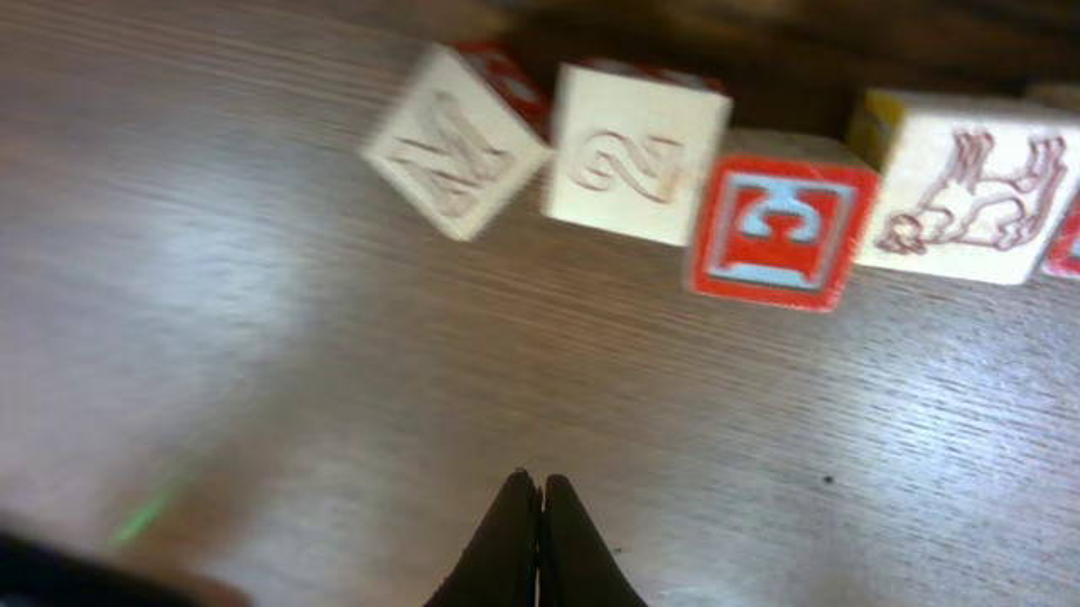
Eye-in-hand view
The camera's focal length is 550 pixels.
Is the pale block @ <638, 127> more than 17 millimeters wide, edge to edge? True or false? True
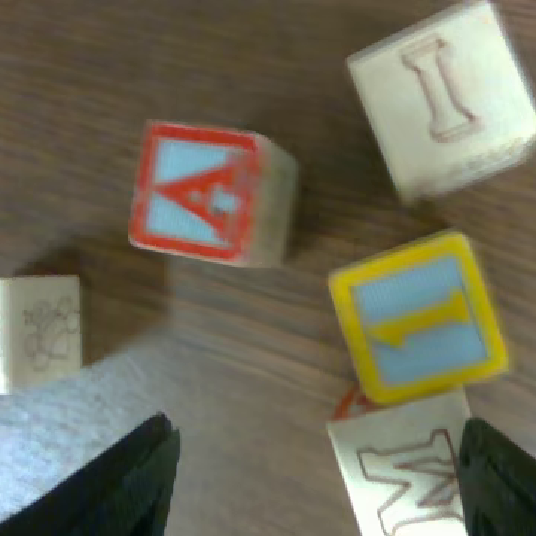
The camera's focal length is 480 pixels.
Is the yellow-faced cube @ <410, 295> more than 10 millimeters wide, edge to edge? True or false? True
